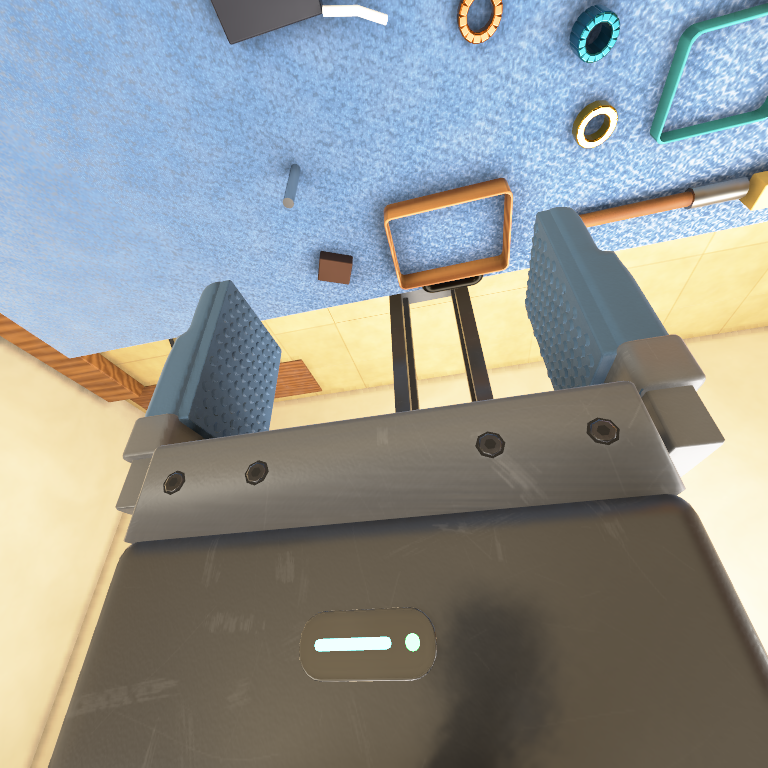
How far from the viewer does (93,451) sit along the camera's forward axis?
76.10 inches

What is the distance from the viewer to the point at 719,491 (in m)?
1.46

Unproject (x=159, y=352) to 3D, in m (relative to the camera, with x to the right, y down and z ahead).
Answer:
(-1.108, -0.156, 1.822)

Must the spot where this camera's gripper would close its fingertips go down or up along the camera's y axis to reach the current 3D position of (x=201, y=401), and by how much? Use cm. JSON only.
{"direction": "down", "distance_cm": 3.6}

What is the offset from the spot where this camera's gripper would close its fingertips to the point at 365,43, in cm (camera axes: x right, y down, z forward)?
(-1.8, -29.2, 22.4)

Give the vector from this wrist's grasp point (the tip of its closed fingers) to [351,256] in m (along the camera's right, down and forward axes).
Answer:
(-0.048, -0.156, 0.415)

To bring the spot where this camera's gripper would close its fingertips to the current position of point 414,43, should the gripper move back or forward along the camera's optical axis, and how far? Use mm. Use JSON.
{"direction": "forward", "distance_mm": 225}

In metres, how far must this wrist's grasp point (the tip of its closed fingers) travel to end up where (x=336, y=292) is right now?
0.49

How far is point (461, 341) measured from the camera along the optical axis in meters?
0.84

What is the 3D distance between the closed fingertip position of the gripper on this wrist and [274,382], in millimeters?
54

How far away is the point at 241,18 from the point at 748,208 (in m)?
0.61

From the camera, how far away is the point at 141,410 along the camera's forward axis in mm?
2266

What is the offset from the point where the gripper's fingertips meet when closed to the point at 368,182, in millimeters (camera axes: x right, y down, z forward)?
(-20, -219, 331)

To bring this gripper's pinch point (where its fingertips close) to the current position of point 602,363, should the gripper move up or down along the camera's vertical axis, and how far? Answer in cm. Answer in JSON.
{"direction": "down", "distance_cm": 2.7}

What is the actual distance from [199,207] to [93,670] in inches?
21.21

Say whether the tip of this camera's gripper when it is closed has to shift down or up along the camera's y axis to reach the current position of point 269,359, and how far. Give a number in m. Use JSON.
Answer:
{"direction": "down", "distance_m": 0.022}

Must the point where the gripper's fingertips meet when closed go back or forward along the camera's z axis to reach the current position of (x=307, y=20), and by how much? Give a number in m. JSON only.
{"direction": "forward", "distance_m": 0.209}

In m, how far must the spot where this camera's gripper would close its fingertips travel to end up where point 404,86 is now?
0.37

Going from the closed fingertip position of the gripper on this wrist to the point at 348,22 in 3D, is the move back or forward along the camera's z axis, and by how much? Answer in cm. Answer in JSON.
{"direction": "forward", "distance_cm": 21.1}
